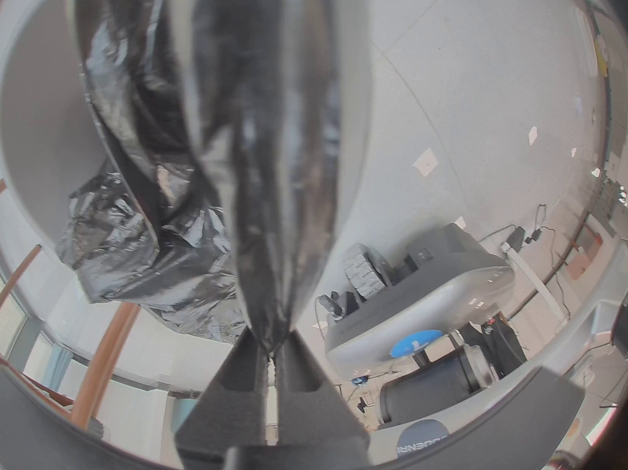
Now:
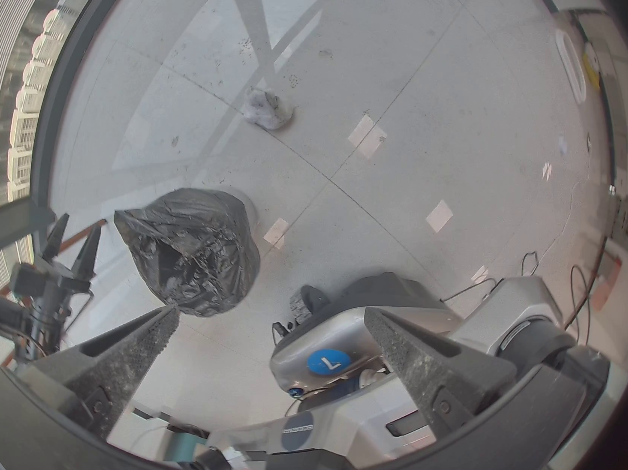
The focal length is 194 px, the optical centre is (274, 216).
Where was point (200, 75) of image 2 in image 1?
out of view
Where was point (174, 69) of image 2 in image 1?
out of view
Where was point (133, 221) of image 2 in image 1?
moved
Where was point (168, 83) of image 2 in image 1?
out of view
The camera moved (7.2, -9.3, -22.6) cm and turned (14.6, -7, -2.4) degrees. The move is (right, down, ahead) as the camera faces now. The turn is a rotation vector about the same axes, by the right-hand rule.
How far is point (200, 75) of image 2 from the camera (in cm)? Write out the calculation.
Same point in image 1: out of view, so can't triangulate
Depth by eye ≈ 40.3 cm
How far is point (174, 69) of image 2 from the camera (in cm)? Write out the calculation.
Same point in image 1: out of view, so can't triangulate
Depth by eye ≈ 39.5 cm
